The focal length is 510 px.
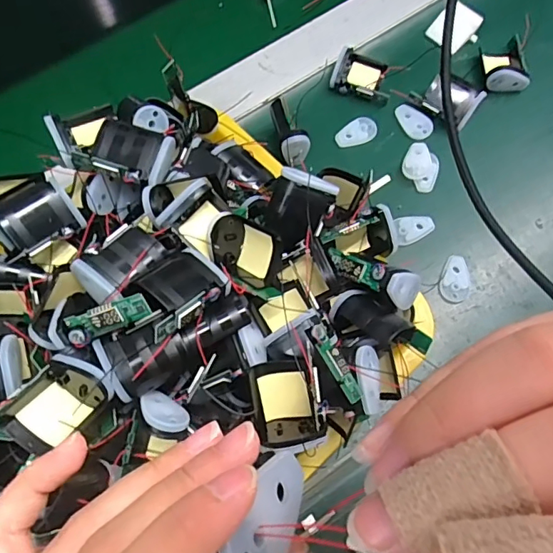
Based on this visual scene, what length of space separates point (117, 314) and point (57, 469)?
0.100 metres

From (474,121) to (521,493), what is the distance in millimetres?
389

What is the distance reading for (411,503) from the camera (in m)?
0.094

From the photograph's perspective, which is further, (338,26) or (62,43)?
(62,43)

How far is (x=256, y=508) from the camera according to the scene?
128 mm

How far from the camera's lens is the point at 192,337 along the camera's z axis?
26.0 cm

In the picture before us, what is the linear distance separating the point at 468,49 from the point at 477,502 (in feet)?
1.464

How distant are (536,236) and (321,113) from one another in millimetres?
197

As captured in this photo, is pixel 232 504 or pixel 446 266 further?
pixel 446 266

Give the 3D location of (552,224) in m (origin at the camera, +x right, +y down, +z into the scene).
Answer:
(0.213, -0.040, 0.391)

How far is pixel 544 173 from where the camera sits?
40.9 centimetres

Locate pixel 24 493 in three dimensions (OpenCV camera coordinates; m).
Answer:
(-0.074, 0.064, 0.150)

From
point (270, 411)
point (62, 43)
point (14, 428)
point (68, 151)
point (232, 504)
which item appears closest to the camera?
point (232, 504)

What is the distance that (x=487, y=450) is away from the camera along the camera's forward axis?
9.3cm

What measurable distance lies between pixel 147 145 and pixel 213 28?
0.252 metres

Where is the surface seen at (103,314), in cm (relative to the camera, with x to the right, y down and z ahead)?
(-8.3, 1.8, 24.3)

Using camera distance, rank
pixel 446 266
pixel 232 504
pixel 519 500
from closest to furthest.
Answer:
1. pixel 519 500
2. pixel 232 504
3. pixel 446 266

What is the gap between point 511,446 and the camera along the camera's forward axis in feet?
0.301

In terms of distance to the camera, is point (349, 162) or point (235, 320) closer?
point (235, 320)

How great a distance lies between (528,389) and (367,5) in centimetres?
45.6

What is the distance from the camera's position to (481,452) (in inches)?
3.68

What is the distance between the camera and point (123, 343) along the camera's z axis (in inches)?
10.03

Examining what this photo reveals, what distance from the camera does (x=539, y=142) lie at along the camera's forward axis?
1.362 ft
